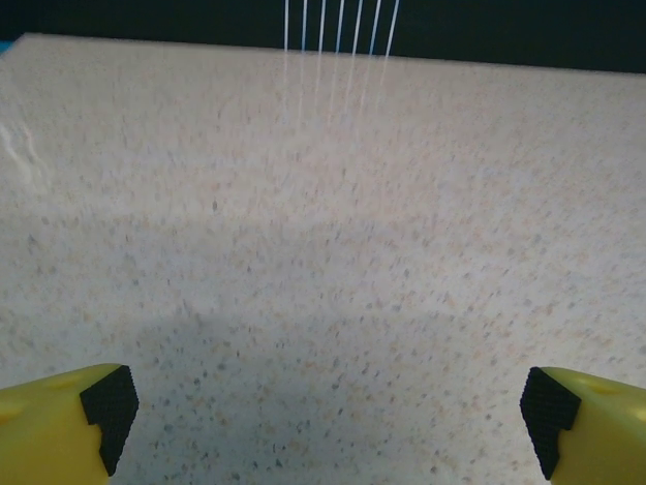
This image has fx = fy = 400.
Tell me the distance from the viewpoint to pixel column 49, row 304. Measure in millimeters. A rough figure will do. Number only.
=> 201
how far is pixel column 251, row 271 from pixel column 526, row 28 in real life
Measure in millimeters. A rough figure will do. Number only.
=> 410
In terms of distance to the camera, which is greater: pixel column 79, row 246 or pixel column 555, row 175?
=> pixel column 555, row 175
Can you tell how far pixel column 526, row 28 is from the camera in millimeters? A rough figure will do. Number only.
=> 427
Estimate the camera's range to pixel column 400, row 259. Measure in millimeters. A rough figure will do. Number only.
=> 241
how far away is pixel column 400, row 259 from pixel column 555, row 175
Measure in millimeters. A rough figure will do. Number only.
=> 166
Estimate the camera's range to pixel column 255, row 248. Measure in millimeters. A rough figure will do. Number only.
=> 238
If you measured straight from pixel column 255, row 248 to pixel column 49, row 304 with a ruler, what would you get in millimeters? A rough figure will do. Number only.
=> 109
